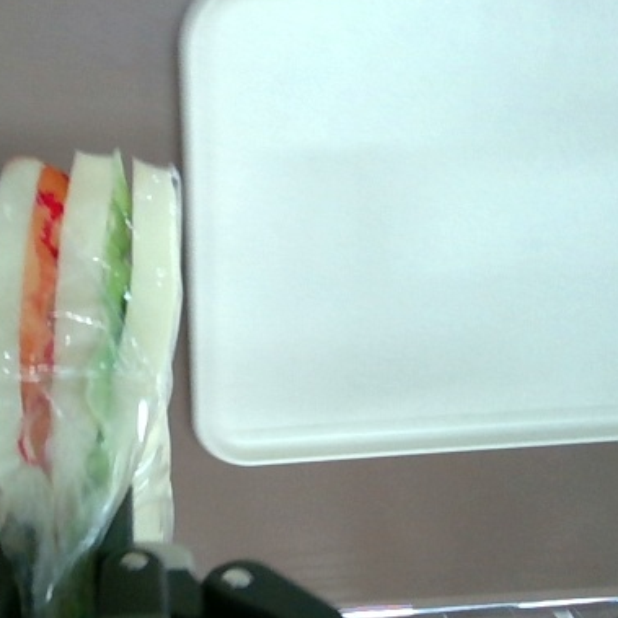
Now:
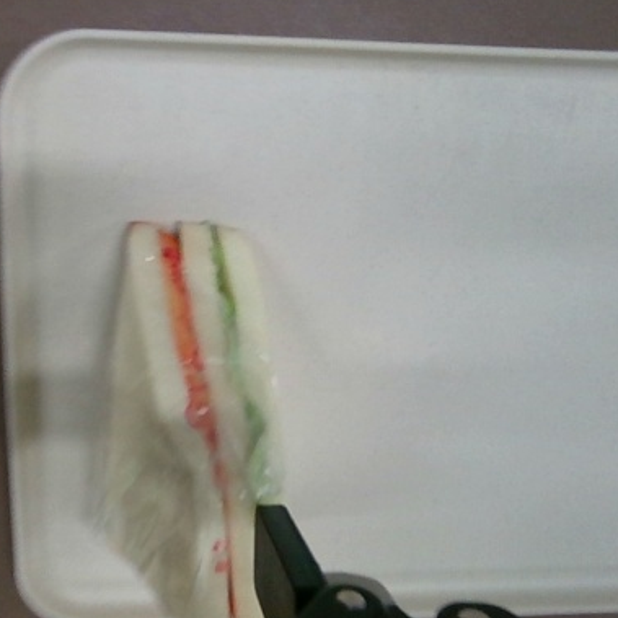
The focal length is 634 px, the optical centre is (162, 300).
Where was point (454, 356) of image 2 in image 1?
[547, 226]
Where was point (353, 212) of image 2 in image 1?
[464, 109]
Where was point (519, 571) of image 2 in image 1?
[600, 407]
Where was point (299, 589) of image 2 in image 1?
on the gripper
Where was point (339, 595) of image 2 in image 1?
on the gripper
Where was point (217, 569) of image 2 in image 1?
moved
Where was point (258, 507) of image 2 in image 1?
on the gripper
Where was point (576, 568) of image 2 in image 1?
out of view
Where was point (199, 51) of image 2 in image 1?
out of view
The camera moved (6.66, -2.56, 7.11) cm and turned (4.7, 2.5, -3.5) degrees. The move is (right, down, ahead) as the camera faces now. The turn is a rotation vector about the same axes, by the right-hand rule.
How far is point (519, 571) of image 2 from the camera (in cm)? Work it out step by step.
Same point in image 1: (600, 407)
Lens distortion: small
Without the rotation = (600, 407) rotated by (-4.7, -2.5, 3.5) degrees = (559, 483)
Disparity in y = 483 - 571 = -88 px
Pixels from centre = 483 - 300 = 183 px
Depth = (focal length × move down - pixels from centre × move ahead) / disparity = (634 × (-2.56) - 183 × 7.11) / (-88) = (-1623.04 - 1301.13) / (-88) = -2924.17 / (-88) = 33.2 cm
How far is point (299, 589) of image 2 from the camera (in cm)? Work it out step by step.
Same point in image 1: it moves with the camera, so can't triangulate
Depth ≈ 11.4 cm
